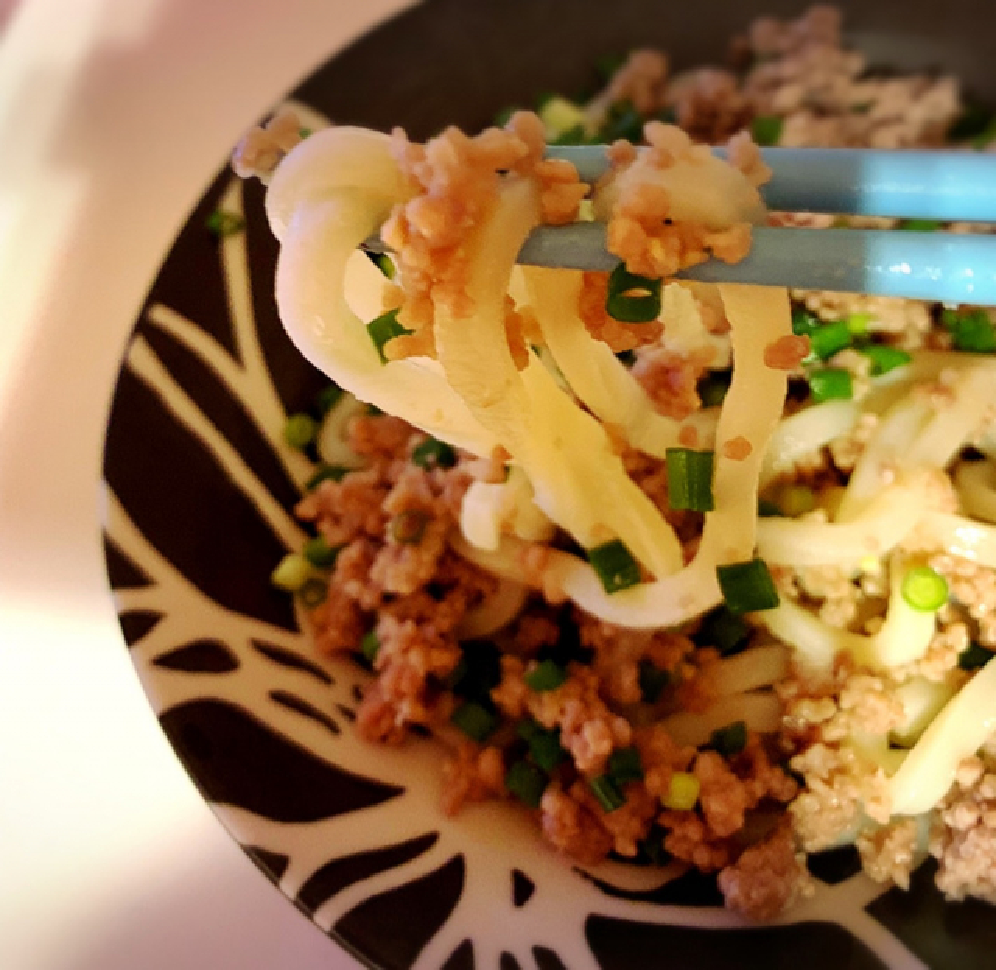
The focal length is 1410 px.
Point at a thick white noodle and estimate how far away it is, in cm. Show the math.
Position in the image: (595, 365)
Edges: (526, 270), (662, 456)
Apparent span = √((662 − 526)² + (456 − 270)²) = 230 px
True span ≈ 3.2 cm
Depth = focal length × true span / apparent span = 1410 × 3.2 / 230 = 19.6 cm
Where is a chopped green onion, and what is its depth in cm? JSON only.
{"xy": [690, 480], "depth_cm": 19.8}
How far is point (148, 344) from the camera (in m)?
0.229
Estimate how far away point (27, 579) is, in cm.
24.4
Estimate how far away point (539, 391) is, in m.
0.193
